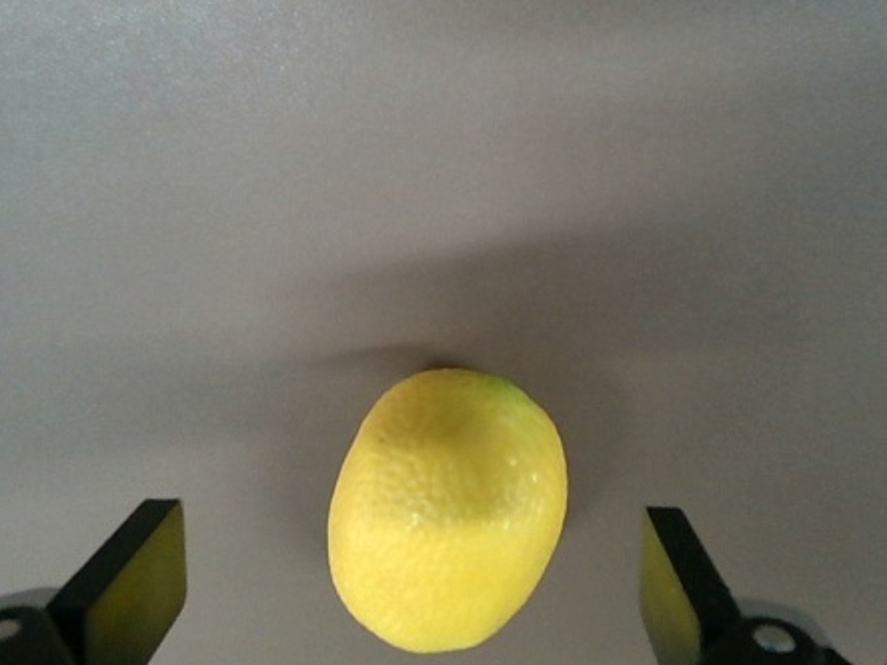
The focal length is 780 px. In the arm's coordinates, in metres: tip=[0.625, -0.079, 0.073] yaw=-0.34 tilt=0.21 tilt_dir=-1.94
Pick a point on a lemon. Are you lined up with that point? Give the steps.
Lemon: pixel (449, 507)
Where the gripper would land: (419, 483)
Offset right in the image ~ 0.007 m
Offset up in the image ~ -0.005 m
Image right, in the arm's axes = (cos(yaw), sin(yaw)) = (cos(-0.34), sin(-0.34)) = (0.943, -0.333)
Image up, in the arm's axes = (-sin(yaw), cos(yaw)) = (0.333, 0.943)
Move = offset right * image right + offset up * image up = 0.007 * (0.943, -0.333) + (-0.005) * (0.333, 0.943) = (0.005, -0.007) m
Goal = tip + move = (0.625, -0.079) + (0.005, -0.007) = (0.630, -0.086) m
Length of the move = sqrt(0.005**2 + (-0.007)**2) = 0.009 m
Lined up (within 0.02 m)? 0.009 < 0.02, so yes
